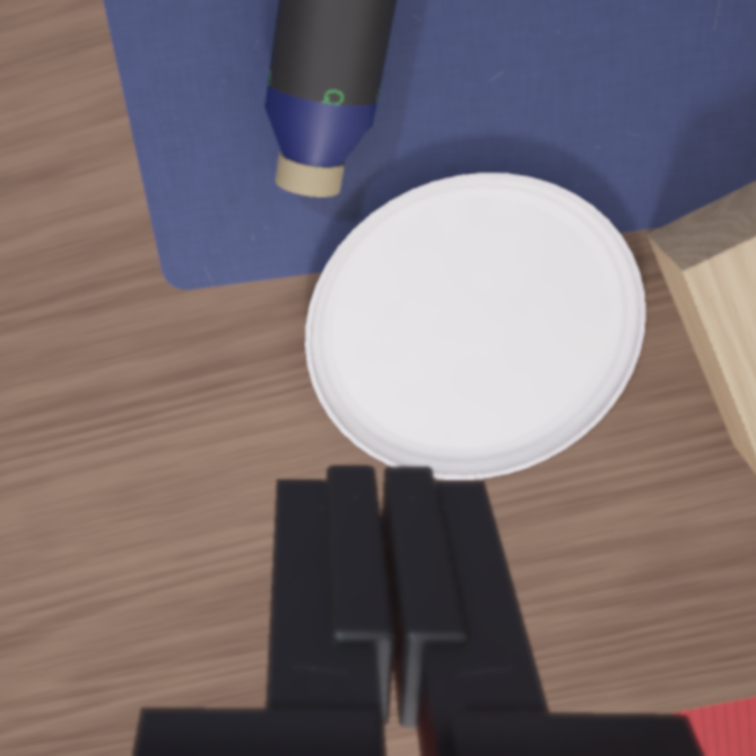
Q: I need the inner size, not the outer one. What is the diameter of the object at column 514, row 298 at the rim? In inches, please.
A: 6.6 inches
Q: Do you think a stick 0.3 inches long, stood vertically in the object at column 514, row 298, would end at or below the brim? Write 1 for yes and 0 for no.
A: 1
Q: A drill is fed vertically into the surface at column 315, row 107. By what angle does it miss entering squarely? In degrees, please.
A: 8 deg
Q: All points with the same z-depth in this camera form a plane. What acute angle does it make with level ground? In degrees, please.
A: 29 deg
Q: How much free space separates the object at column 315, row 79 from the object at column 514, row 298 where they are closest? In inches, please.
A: 0.9 inches
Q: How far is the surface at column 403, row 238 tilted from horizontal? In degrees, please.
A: 0 deg
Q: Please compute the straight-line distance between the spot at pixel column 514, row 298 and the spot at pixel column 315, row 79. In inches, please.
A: 6.4 inches
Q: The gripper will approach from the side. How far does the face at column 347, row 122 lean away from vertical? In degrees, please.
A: 63 deg
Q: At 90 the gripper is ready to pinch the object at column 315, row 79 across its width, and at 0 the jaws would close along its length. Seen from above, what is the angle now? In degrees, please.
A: 81 deg
